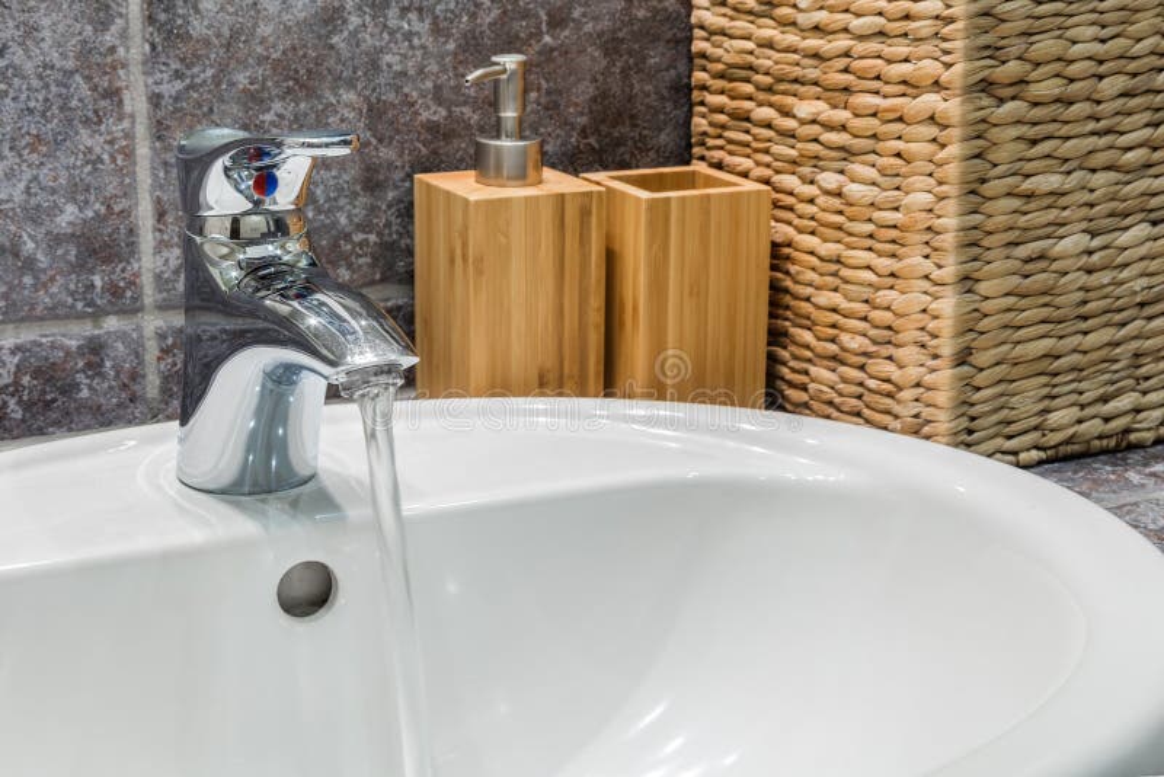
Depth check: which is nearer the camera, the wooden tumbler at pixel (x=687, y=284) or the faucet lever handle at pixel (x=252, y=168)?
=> The faucet lever handle
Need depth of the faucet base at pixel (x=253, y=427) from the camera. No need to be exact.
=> 87 cm
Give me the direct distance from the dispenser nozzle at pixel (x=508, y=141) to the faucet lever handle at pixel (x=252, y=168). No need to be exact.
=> 18 cm
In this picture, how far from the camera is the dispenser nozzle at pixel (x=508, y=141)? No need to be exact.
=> 99 cm
